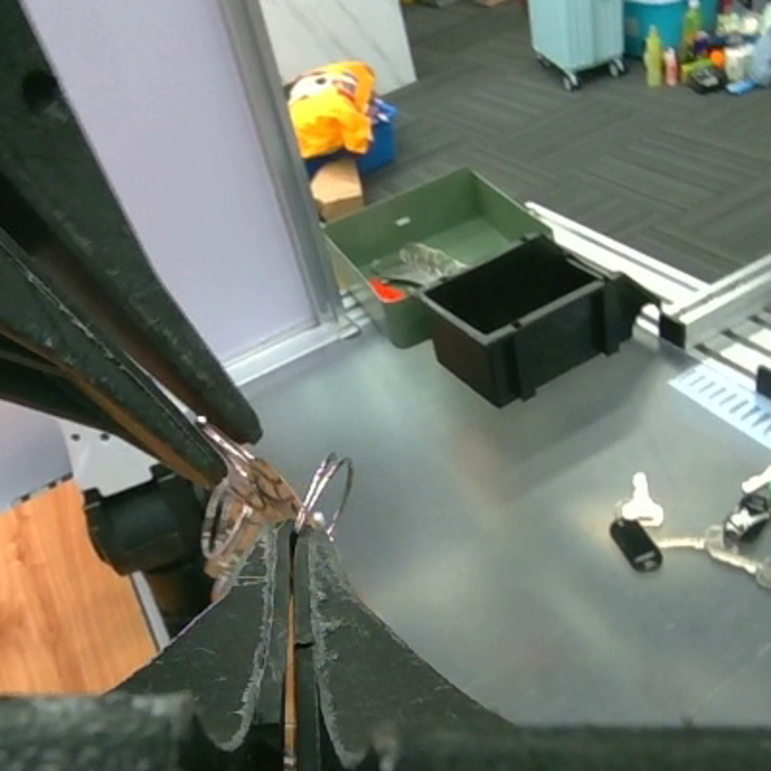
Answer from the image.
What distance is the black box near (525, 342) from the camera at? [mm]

685 mm

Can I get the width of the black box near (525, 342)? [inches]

6.3 in

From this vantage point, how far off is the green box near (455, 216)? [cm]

96.7 cm

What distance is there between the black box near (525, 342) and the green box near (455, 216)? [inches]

13.2 in

